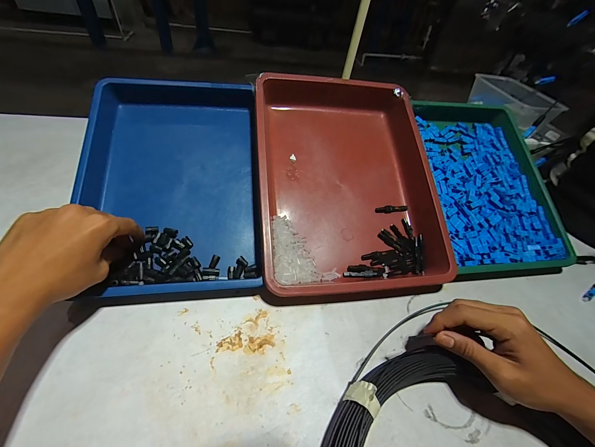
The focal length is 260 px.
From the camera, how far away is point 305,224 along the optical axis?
1.302ft

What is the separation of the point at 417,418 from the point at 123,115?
0.557 m

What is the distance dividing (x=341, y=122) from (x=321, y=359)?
0.391 meters

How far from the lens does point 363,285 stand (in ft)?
1.110

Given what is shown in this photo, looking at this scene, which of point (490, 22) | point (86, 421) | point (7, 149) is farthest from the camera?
point (490, 22)

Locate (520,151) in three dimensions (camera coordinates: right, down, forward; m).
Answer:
(0.411, -0.133, 0.486)

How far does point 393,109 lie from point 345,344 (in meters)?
0.406

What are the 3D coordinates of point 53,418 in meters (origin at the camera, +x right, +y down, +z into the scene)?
(-0.219, 0.176, 0.237)

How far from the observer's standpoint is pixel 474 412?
280 millimetres

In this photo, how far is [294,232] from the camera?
0.387 m

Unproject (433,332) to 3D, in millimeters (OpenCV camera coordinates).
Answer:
(142, 114, 275)

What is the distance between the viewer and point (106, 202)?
14.04 inches

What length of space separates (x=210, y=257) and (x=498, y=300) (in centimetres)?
42.3

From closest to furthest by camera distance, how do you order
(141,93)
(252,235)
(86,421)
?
(86,421) → (252,235) → (141,93)

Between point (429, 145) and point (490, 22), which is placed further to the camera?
point (490, 22)

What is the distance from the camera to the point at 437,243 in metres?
0.383

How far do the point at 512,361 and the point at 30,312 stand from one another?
40.5 cm

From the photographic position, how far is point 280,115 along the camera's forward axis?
18.12 inches

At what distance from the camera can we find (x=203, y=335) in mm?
302

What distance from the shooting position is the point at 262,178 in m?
0.355

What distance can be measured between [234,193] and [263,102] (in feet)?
0.484

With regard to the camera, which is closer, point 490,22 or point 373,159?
point 373,159

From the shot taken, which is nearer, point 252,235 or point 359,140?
point 252,235
